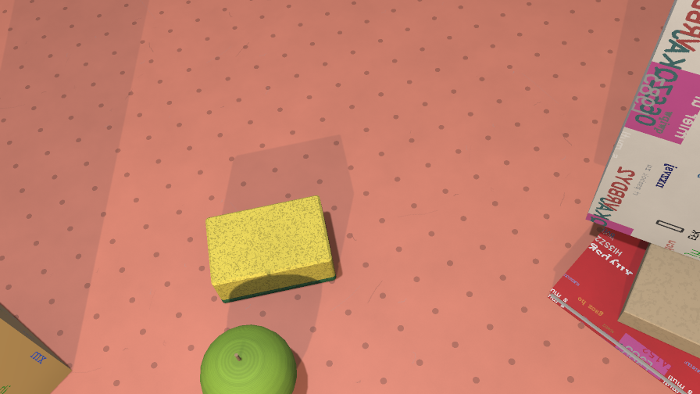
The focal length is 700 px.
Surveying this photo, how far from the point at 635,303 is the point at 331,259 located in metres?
0.241

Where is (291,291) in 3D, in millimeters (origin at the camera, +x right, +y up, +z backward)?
(-51, -83, -610)

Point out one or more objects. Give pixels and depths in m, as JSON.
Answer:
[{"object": "sponge", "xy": [269, 249], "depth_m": 0.587}]

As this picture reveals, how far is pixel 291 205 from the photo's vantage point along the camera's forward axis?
0.608 meters

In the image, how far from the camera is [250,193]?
66.6cm

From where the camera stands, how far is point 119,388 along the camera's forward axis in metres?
0.578

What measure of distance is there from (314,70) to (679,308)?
41.5 cm

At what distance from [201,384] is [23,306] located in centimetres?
21.0

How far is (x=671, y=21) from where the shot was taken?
0.390 m

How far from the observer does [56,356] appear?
58.7 centimetres

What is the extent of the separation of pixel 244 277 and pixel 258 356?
84mm

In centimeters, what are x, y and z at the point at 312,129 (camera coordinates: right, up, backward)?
(-3.7, 6.7, -69.9)

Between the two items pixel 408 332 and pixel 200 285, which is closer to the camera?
pixel 408 332

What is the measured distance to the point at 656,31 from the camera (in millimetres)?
729

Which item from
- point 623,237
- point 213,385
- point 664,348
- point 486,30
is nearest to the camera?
point 213,385

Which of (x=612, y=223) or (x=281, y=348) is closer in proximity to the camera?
(x=281, y=348)

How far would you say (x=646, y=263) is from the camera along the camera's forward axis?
56.0 centimetres

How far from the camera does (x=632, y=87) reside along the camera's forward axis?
69.4 cm
